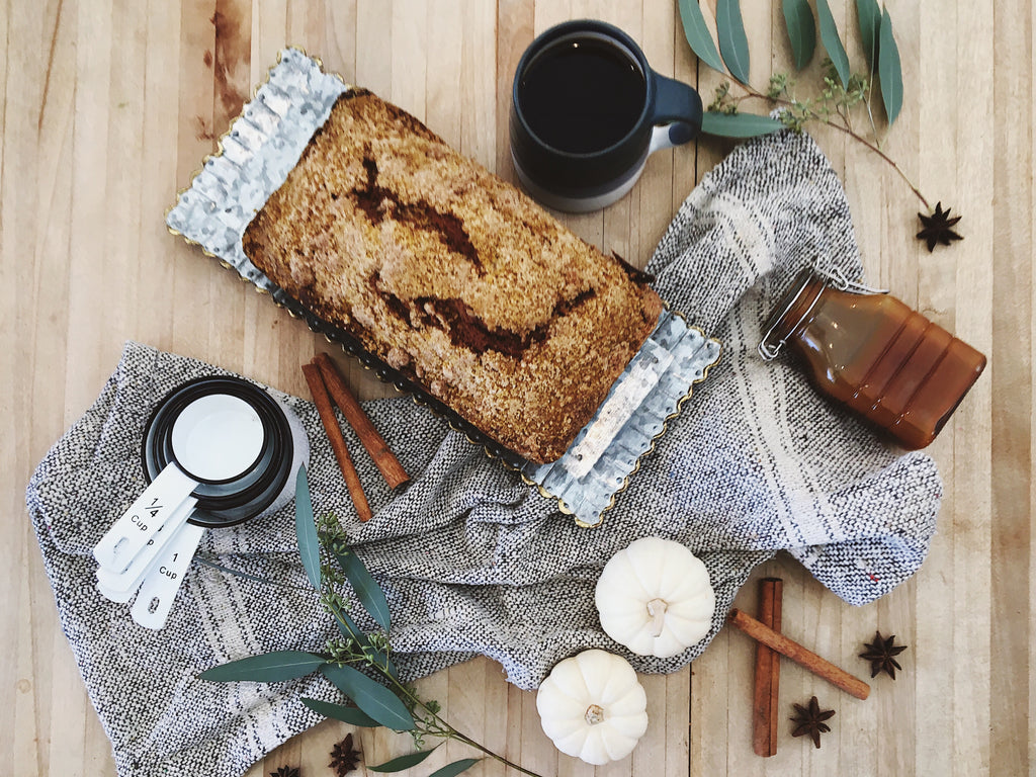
how long is the thing, the pumpkin bread loaf
A rough figure will do.
Answer: 0.22 m
width of the pumpkin bread loaf? A rough figure will do.
Answer: 0.12 m
Tell me how wide the amber glass bottle is. A rough figure will do.
Answer: 0.07 m
Distance, the black coffee mug @ (593, 115) to the cinnamon stick @ (767, 673)? A rough figure will do.
Answer: 0.36 m
How wide do my fingers need to spread to hold the black coffee mug? A rough figure will do.
Answer: 0.09 m
Along whichever side is longest, how long is the cinnamon stick @ (767, 673)? A rough figure will do.
Answer: 0.11 m
I want to know how far the galvanized metal tray @ (269, 169) is from the amber glass bottle @ (873, 355). A rough figure will do.
Answer: 0.38 m
Give me a length estimate for the galvanized metal tray. A rough figure will do.
Answer: 0.32 m
